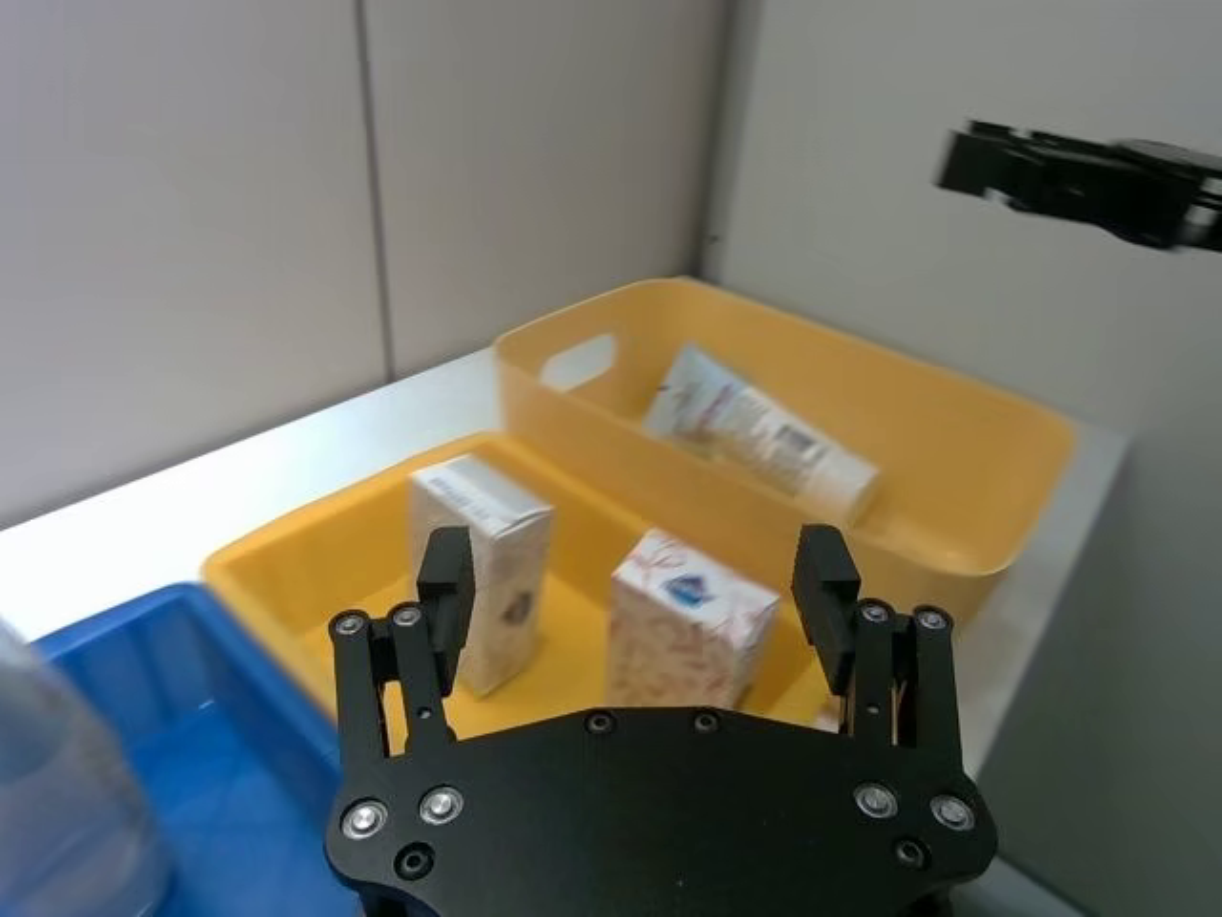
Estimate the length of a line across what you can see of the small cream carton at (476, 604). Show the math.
True span ≈ 11.1 cm
Edge pixels: (473, 692), (482, 461)
Apparent span = √((482 - 473)² + (692 - 461)²) = 231 px
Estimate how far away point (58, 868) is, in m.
0.22
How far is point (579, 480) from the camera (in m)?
0.41
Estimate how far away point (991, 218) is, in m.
0.67
